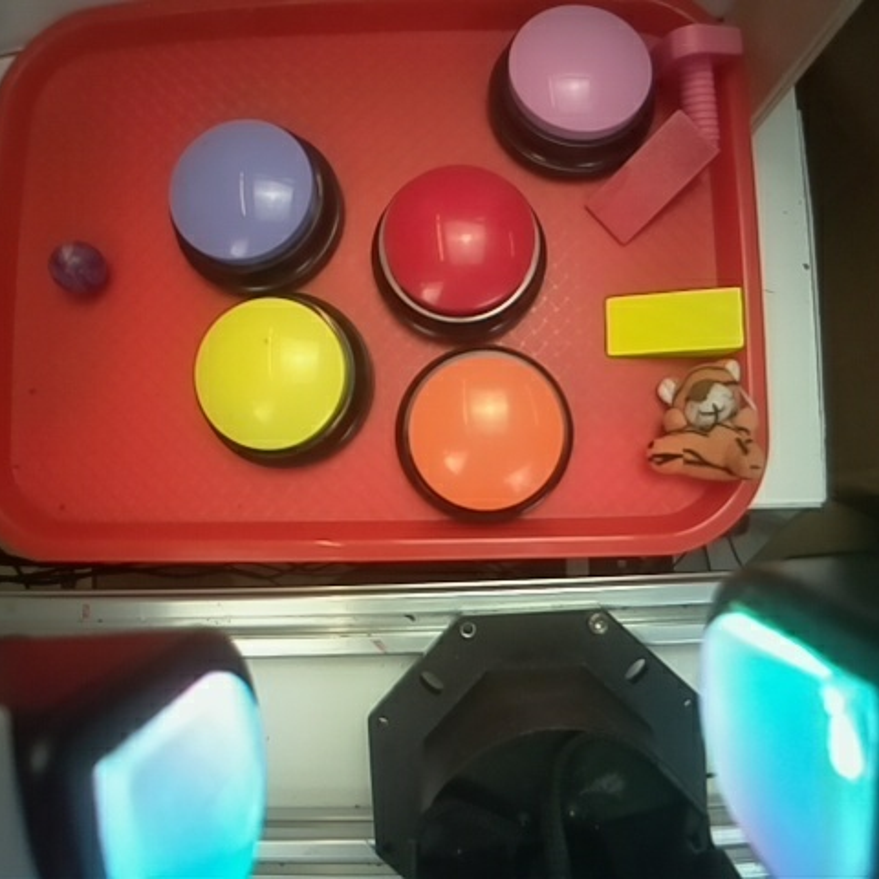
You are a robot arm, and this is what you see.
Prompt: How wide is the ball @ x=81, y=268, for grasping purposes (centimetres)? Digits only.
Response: 2.9

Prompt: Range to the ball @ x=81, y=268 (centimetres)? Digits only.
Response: 28.7

